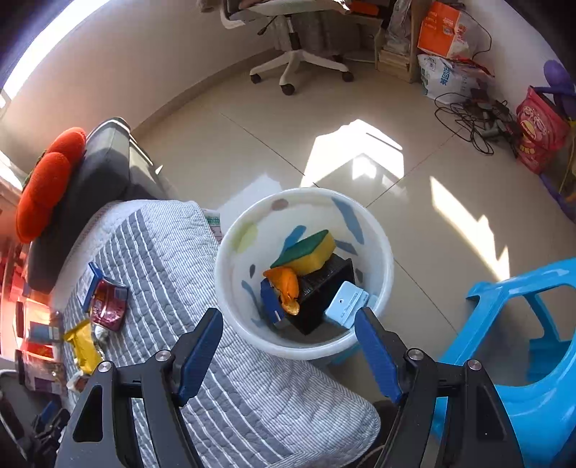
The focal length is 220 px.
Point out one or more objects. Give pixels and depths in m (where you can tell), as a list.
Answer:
- pale blue tag (345, 302): 0.250 m
- black box (323, 287): 0.280 m
- yellow-and-green sponge (309, 252): 0.277 m
- bright blue plastic stool (549, 408)

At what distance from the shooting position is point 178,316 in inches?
10.49

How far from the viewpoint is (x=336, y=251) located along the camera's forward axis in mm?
343

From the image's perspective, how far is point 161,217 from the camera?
1.125ft

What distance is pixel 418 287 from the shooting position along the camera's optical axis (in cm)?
46.6

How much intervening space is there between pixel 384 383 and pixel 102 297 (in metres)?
0.401

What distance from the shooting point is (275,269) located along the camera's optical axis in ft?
0.987

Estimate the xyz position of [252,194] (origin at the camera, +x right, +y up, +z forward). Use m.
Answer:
(-0.114, 0.182, 0.668)

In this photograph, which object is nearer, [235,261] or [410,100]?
[235,261]

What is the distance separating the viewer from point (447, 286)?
0.448 metres

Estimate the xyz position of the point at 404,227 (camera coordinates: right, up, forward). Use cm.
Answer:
(30.4, 6.8, 52.8)

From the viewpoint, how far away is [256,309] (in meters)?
0.284

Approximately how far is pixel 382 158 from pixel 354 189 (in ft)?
0.561

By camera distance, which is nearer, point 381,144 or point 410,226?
point 410,226

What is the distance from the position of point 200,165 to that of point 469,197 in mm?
979

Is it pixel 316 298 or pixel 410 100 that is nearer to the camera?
pixel 316 298

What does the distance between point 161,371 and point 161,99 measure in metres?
1.614

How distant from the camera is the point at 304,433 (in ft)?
0.614
